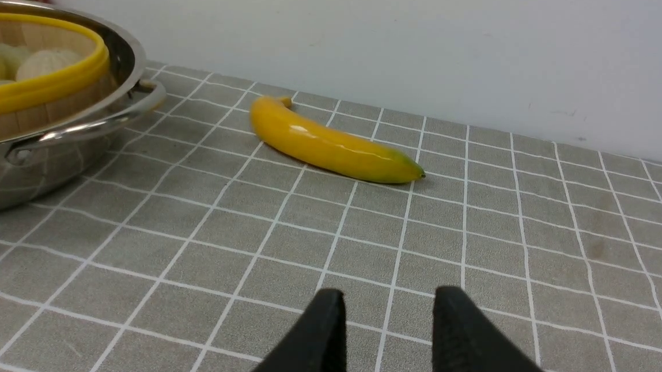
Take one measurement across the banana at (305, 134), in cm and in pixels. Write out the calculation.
True size: about 16.8 cm
Endpoints: (250, 108), (406, 183)
Size in the image = sqrt((406 - 250)^2 + (183 - 108)^2) = 173 px
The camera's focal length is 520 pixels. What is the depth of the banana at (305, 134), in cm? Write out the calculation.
Depth = focal length * true size / size in the image = 520 * 16.8 / 173 = 50.5 cm
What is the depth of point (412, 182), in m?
0.481
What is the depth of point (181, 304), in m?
0.328
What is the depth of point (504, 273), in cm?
39.1
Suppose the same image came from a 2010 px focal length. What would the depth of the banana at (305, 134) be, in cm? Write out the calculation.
Depth = focal length * true size / size in the image = 2010 * 16.8 / 173 = 195.2 cm
